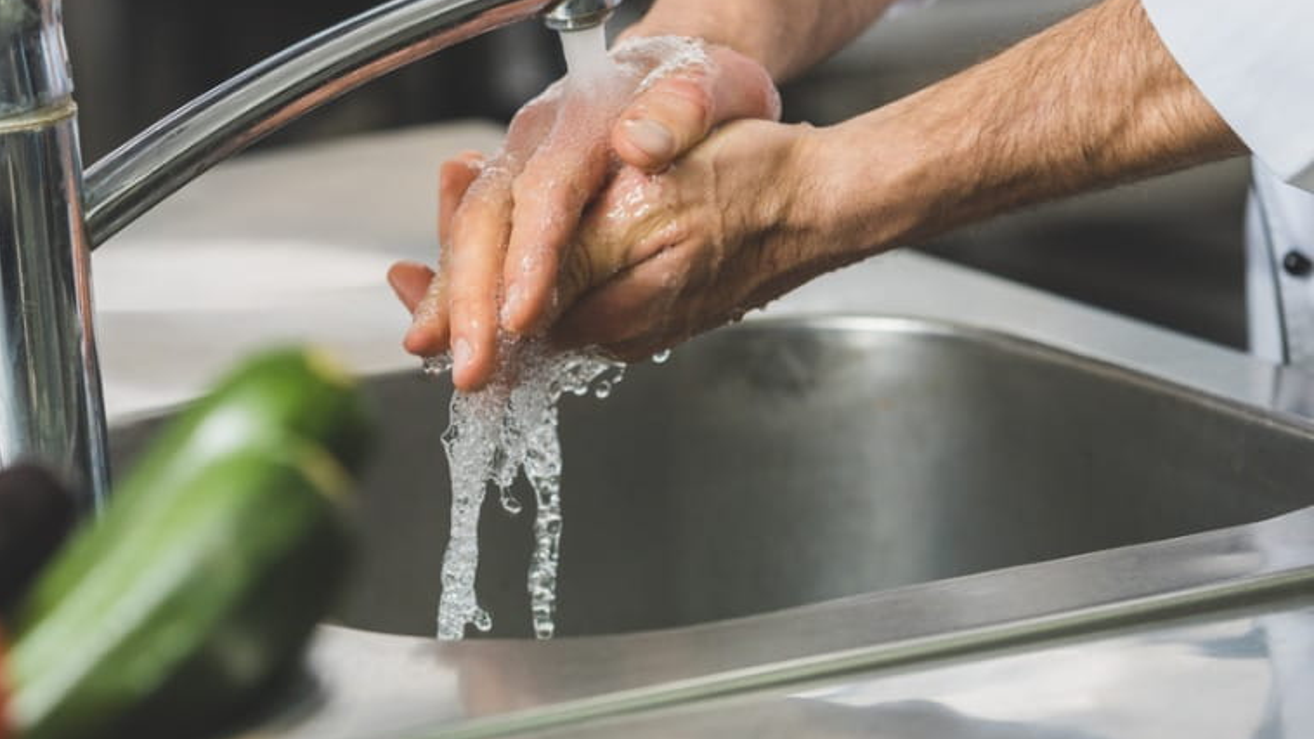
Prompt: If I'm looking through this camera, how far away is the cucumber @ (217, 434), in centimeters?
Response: 117.7

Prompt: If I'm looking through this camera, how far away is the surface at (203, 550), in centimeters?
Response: 112.9

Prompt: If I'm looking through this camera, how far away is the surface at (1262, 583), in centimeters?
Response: 170.1

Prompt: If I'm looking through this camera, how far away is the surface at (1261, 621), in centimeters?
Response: 167.1

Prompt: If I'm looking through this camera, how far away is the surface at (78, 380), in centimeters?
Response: 174.3

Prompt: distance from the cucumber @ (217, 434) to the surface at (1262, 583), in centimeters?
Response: 71.9

